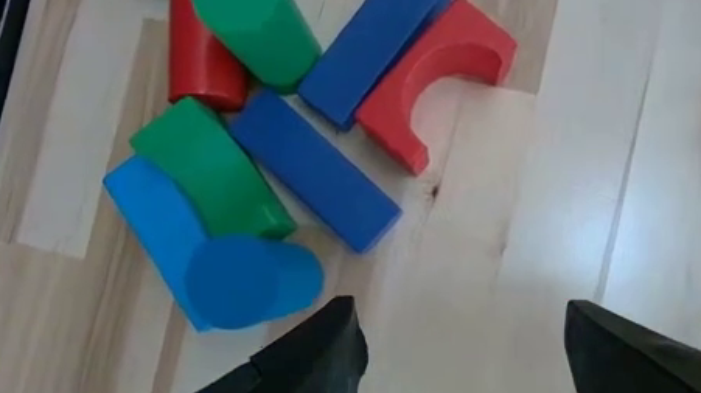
- the small blue block near 285,145 L/R of the gripper: Left.
- fingertip-to-green cylinder near 247,11 lateral offset: 6.5 centimetres to the left.
- remaining stroke from fingertips to the small blue block near 285,145: 10.5 centimetres.
- gripper advance to level with the green cylinder near 247,11: 7.8 centimetres.
- approach-axis distance from the fingertips to the red curved block near 465,45: 10.4 centimetres.
